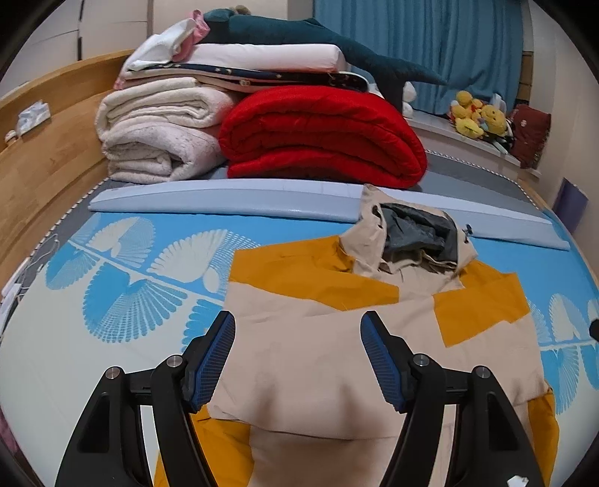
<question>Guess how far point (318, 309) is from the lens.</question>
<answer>About 29.5 cm</answer>
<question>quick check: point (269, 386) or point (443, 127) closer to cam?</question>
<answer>Point (269, 386)</answer>
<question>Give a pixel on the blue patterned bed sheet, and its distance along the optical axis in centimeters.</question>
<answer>(112, 299), 32.1 cm</answer>
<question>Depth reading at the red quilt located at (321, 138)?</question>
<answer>About 50.3 cm</answer>
